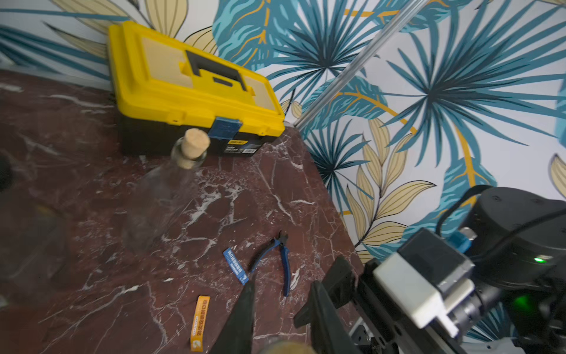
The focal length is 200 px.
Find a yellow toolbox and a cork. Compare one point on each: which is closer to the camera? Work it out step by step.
Yellow toolbox: pixel (179, 89), depth ≈ 33.8 cm
Cork: pixel (195, 144), depth ≈ 18.7 cm
Depths: 18.7 < 33.8
Closer: cork
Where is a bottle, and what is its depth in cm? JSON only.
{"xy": [166, 191], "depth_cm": 22.4}
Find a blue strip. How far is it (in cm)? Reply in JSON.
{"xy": [236, 268], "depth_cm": 44.0}
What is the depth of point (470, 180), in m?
0.574
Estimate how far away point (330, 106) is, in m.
0.874
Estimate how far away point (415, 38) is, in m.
0.652
